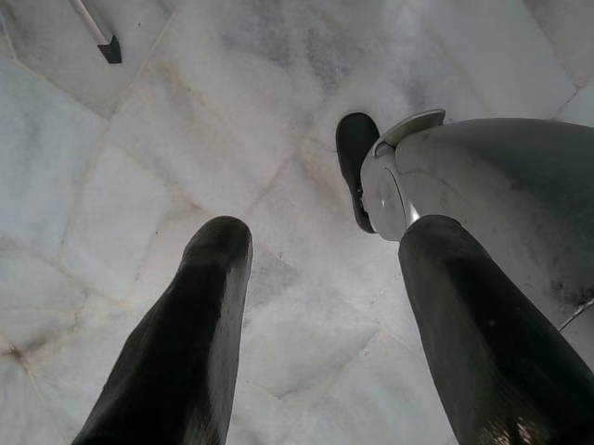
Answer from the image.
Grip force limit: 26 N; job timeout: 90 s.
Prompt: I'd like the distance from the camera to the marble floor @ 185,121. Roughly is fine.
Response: The camera is 579 millimeters from the marble floor @ 185,121.

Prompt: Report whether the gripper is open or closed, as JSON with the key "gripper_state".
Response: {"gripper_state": "open"}

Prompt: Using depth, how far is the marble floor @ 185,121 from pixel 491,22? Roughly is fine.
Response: About 470 millimeters, straight-line.

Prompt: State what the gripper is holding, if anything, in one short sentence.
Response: The gripper is not holding anything.

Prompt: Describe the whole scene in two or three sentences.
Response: The camera looks down at a pale, veined marble floor with two dark gripper fingers reaching in from the bottom. On the right is a rounded, grey metallic object with a black pedal-like piece at its base. A thin light-coloured leg or rod with a black tip shows at the top left.

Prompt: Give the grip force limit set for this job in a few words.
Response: 26 N

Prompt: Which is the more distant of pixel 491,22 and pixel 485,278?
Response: The farther one is pixel 491,22.

